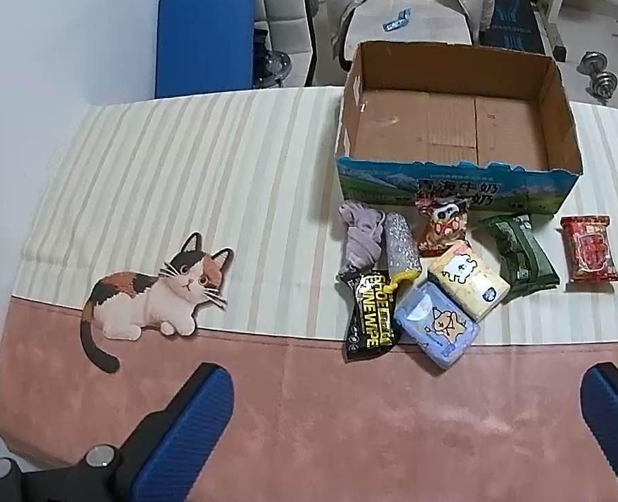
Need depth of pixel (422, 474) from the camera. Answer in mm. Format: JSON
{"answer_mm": 432}
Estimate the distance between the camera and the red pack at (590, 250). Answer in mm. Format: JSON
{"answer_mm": 486}
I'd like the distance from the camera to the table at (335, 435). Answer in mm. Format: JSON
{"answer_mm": 471}
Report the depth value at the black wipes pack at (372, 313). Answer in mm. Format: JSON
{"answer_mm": 507}
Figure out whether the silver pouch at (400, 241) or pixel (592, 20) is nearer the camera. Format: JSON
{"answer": "silver pouch at (400, 241)"}
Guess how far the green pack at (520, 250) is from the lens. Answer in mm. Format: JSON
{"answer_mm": 495}
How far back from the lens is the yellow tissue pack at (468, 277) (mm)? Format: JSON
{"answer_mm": 488}
